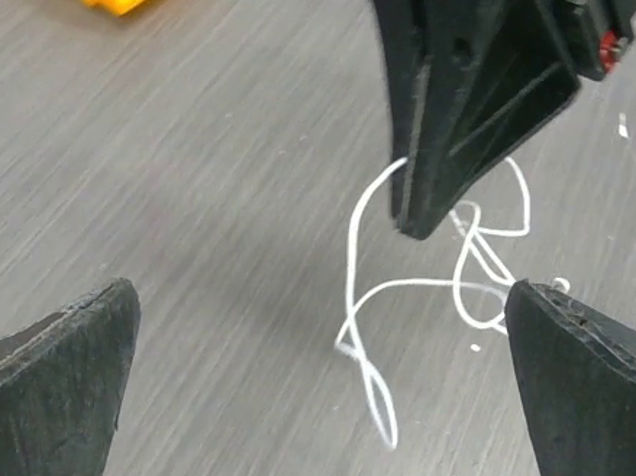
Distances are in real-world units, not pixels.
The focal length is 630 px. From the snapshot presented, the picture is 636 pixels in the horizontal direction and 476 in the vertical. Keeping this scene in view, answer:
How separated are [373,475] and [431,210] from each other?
0.653 feet

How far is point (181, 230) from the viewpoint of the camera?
17.56 inches

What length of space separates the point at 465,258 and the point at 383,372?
101 millimetres

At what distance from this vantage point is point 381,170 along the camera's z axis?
0.470m

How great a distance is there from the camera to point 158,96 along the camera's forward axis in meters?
0.513

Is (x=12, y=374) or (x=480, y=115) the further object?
(x=480, y=115)

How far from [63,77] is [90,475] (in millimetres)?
475

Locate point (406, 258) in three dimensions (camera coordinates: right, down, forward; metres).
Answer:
(0.061, 0.014, 0.431)

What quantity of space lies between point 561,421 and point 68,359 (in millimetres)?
90

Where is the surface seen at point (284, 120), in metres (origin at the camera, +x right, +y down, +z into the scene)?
(-0.026, -0.094, 0.498)

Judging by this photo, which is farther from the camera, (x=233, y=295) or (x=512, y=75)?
(x=233, y=295)

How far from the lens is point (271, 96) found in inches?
20.14

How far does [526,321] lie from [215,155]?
376mm

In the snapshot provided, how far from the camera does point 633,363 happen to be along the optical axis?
9.2 centimetres

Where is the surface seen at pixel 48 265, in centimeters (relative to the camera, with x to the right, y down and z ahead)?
(-18.3, 1.8, 43.3)

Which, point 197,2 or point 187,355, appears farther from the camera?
point 197,2

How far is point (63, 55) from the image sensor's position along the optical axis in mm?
539

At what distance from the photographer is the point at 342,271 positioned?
1.402 ft

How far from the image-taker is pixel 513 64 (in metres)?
0.201

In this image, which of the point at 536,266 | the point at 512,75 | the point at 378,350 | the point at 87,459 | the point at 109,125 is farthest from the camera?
the point at 109,125

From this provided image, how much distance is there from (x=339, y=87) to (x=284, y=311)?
0.206m

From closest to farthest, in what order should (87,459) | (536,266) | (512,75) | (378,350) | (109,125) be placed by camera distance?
1. (87,459)
2. (512,75)
3. (378,350)
4. (536,266)
5. (109,125)

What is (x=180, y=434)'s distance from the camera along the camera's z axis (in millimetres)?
373
